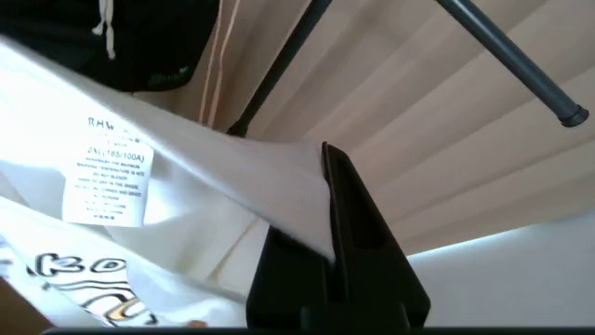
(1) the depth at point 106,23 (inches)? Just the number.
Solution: 19.2
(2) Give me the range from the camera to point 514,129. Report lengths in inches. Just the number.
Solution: 30.6
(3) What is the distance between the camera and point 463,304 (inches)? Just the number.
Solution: 40.1
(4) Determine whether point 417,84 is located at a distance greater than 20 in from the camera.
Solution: yep
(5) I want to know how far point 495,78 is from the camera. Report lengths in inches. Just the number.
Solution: 27.5
